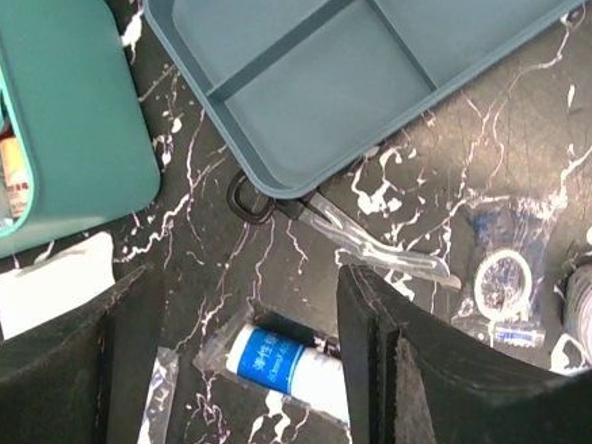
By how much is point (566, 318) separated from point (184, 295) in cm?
22.3

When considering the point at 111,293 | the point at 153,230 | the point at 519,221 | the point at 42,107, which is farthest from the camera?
the point at 153,230

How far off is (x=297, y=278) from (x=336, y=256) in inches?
1.11

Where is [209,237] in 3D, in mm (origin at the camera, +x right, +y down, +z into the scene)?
(-56, 10, 340)

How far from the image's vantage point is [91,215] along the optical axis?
283mm

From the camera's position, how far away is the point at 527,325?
291 mm

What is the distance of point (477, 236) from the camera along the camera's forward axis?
0.295 metres

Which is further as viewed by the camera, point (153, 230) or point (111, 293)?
point (153, 230)

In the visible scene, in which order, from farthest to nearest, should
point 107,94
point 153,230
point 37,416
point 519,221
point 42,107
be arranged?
point 153,230 → point 107,94 → point 519,221 → point 42,107 → point 37,416

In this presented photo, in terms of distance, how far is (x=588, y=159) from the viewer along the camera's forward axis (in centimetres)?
28.0

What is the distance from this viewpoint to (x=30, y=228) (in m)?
0.244

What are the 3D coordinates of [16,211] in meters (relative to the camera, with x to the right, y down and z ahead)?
(-0.173, -0.006, 0.322)

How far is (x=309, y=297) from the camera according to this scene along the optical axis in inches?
12.85

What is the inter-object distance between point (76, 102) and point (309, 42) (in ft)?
0.437

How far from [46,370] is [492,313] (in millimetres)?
259

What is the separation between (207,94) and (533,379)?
0.261 metres

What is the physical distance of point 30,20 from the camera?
0.253 m

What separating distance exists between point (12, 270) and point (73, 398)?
34.7 cm

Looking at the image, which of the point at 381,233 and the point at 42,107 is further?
the point at 381,233

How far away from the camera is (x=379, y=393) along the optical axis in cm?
9.6

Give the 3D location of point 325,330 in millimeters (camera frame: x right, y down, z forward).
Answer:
(18, 66, 326)

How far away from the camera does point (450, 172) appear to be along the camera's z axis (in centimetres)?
29.9

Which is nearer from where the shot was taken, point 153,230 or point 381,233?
point 381,233
